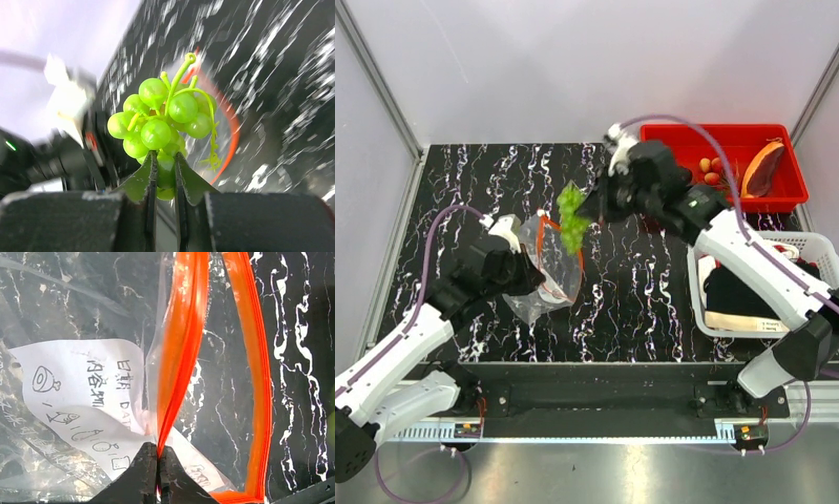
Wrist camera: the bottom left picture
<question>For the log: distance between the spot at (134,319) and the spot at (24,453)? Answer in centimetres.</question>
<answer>Approx. 15.0 cm.</answer>
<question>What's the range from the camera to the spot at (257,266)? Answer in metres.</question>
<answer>Approx. 0.379 m.</answer>
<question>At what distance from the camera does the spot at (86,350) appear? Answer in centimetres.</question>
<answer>Approx. 27.7 cm.</answer>
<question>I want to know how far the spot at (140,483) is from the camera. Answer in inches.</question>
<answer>Approx. 3.7 in.</answer>
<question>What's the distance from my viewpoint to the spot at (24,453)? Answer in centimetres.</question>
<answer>Approx. 25.5 cm.</answer>
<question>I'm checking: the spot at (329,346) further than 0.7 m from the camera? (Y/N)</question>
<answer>N.</answer>
